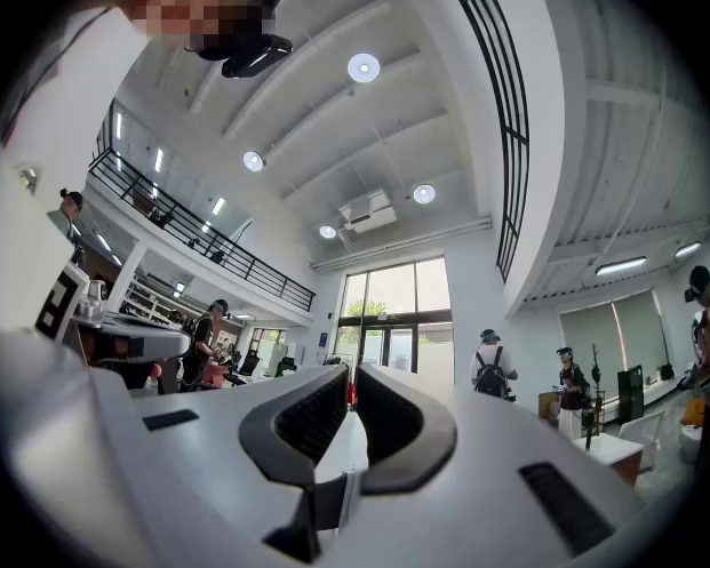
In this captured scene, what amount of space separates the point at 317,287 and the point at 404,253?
3564mm

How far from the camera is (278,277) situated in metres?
5.515

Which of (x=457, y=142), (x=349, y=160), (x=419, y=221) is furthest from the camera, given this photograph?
(x=419, y=221)

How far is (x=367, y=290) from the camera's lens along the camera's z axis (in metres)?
5.697

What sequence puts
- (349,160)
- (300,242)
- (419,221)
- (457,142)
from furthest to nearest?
(300,242) → (419,221) → (349,160) → (457,142)

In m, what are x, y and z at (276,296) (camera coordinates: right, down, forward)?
(-2.395, 0.387, 4.973)

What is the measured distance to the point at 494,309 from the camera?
10.645ft

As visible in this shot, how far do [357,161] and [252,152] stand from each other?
2.620 meters

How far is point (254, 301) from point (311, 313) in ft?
6.951

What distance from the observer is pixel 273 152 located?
3.856m

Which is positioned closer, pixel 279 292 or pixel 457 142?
pixel 457 142

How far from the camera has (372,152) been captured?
3.707m

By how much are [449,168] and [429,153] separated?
0.682m

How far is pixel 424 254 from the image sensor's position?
4808 mm

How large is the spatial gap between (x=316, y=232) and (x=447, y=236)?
478.5 cm

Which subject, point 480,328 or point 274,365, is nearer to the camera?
point 480,328

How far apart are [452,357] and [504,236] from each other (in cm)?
288.5

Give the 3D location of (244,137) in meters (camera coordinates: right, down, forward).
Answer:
(-3.219, -4.211, 3.540)

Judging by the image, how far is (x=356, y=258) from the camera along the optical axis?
5810 millimetres

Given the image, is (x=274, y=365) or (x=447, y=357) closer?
(x=447, y=357)

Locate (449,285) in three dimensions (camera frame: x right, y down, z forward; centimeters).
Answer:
(242.9, 3.5, 408.4)

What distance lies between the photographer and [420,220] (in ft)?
16.812

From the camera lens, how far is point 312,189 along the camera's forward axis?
16.259ft
